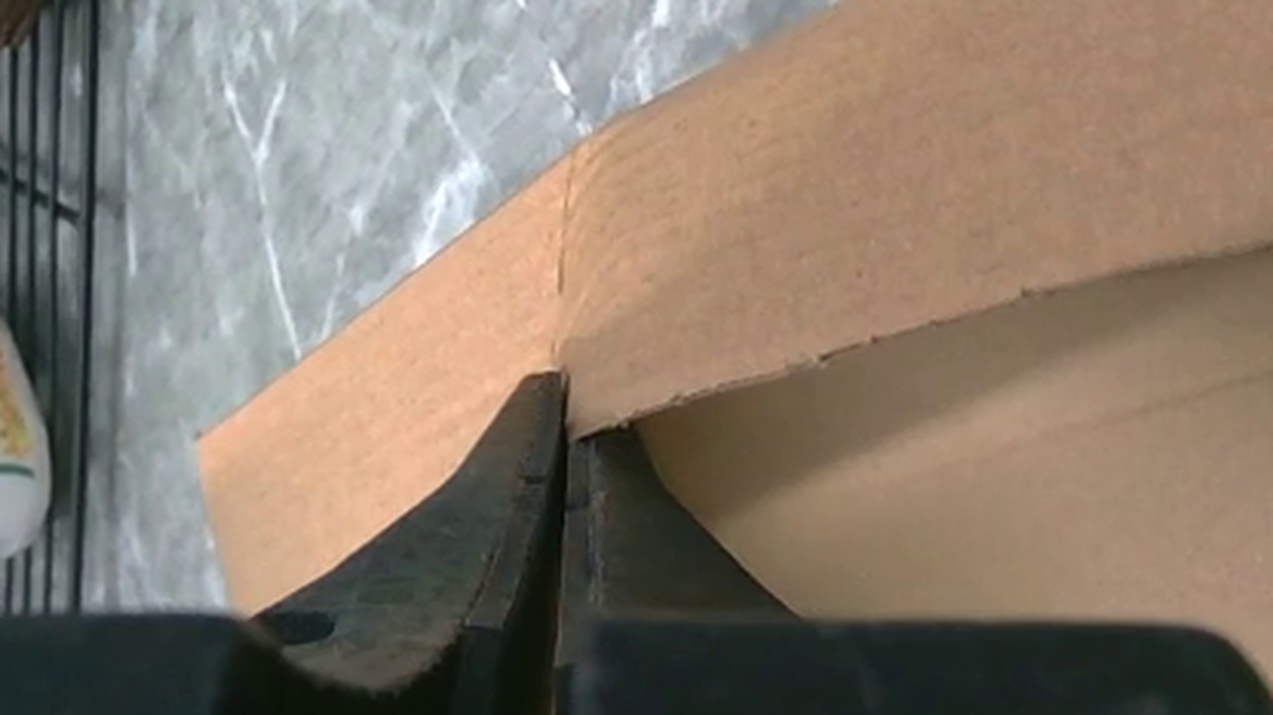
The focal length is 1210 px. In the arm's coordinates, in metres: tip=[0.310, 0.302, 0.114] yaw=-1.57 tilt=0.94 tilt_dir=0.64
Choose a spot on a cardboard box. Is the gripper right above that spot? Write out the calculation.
Cardboard box: pixel (1078, 406)
Spot straight below the gripper: (936, 289)
Gap right in the image ~ 0.031 m
Gap up in the image ~ -0.014 m
Image right, in the arm's axes = (cos(yaw), sin(yaw)) = (cos(-1.57), sin(-1.57)) = (0.001, -1.000)
Image up, in the arm's axes = (-sin(yaw), cos(yaw)) = (1.000, 0.001)
Move = gap right * image right + gap up * image up = 0.031 * (0.001, -1.000) + (-0.014) * (1.000, 0.001) = (-0.014, -0.031) m
Goal = tip + move = (0.310, 0.302) + (-0.014, -0.031) = (0.296, 0.271) m
Distance to move = sqrt((-0.014)**2 + (-0.031)**2) = 0.034 m
Lined up (within 0.02 m)? 0.034 >= 0.02, so no
